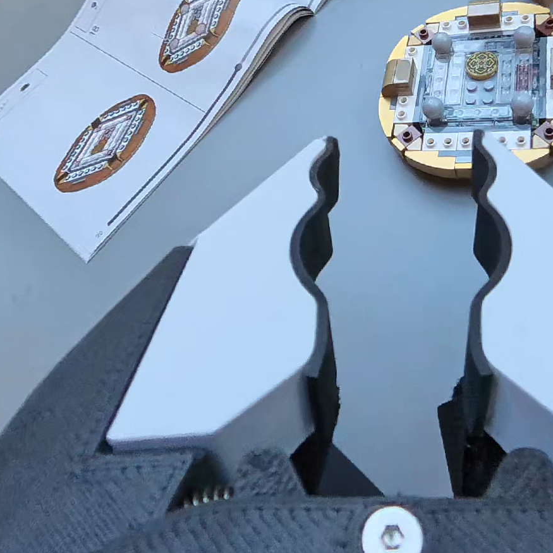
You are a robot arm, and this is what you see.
The depth of the spot at pixel (485, 204) is 0.10 m.
From where the picture was taken, the spot at pixel (340, 331) is about 0.23 m away.
Going straight from the spot at pixel (284, 32) to the spot at pixel (485, 204) covers 0.26 m.
The direct distance between the spot at pixel (340, 331) and the spot at pixel (512, 340) works out to 0.16 m.
The distance separating the spot at pixel (236, 234) and the spot at pixel (469, 253) is roughly 0.14 m.
From the lens, the spot at pixel (284, 32) is about 0.31 m away.
Depth-wise, of the spot at pixel (236, 234) and the spot at pixel (371, 402), the nearer is the spot at pixel (236, 234).
As for the spot at pixel (469, 253) and the spot at pixel (512, 340), the farther away is the spot at pixel (469, 253).
